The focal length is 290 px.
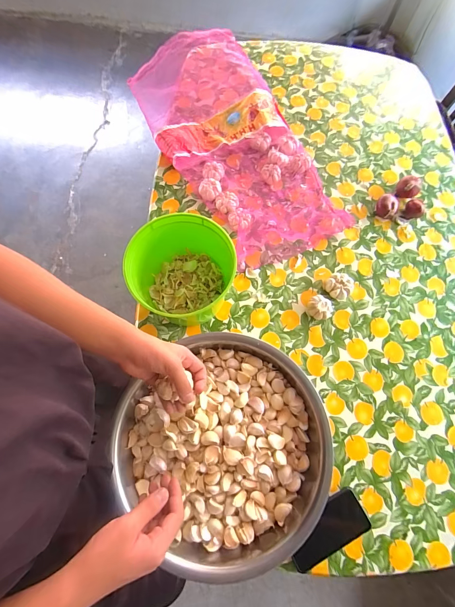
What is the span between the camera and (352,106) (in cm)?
90.1

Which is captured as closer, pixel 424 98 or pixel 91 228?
pixel 424 98

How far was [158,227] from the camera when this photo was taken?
59.5cm

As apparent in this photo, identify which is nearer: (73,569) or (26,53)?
(73,569)

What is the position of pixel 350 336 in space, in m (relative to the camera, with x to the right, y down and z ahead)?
(0.287, 0.076, 0.681)

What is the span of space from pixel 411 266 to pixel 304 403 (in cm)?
46.9

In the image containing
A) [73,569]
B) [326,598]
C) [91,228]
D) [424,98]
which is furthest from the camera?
[91,228]

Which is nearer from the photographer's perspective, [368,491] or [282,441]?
[282,441]

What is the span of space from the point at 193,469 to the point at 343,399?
34.9cm

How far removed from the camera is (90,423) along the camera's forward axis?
0.37 metres

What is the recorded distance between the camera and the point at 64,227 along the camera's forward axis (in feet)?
4.94

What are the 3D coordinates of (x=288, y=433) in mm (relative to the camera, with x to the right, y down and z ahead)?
(112, 239, 538)

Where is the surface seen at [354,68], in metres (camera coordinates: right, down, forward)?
(0.408, -0.755, 0.938)

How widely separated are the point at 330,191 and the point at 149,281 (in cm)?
54.4

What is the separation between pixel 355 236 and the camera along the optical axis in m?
0.76

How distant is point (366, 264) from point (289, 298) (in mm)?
220

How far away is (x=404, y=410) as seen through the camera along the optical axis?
632mm

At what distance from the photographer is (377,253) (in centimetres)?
75.2

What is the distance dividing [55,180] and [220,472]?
1701 mm

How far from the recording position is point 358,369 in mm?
657

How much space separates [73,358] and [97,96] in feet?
6.87

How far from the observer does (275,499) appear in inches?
19.94

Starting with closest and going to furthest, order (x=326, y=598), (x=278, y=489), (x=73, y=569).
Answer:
(x=73, y=569), (x=278, y=489), (x=326, y=598)
